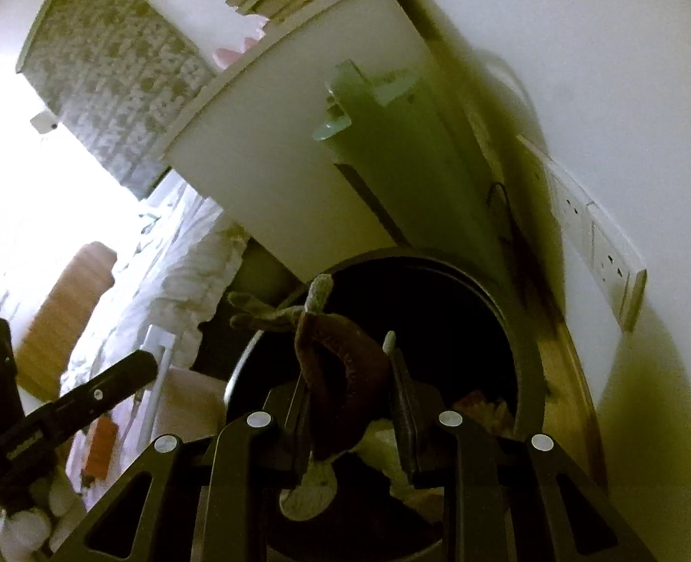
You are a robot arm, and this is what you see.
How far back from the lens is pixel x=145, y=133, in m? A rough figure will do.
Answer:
1.61m, roughly.
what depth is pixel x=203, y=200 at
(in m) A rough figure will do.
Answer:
Its depth is about 1.29m.
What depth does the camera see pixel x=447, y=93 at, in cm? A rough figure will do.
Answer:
47cm, roughly.
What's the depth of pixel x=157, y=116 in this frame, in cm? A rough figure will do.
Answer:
Around 154cm.
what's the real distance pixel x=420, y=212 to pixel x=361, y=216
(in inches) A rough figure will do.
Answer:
Roughly 10in in a straight line.
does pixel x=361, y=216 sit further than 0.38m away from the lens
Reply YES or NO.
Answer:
YES
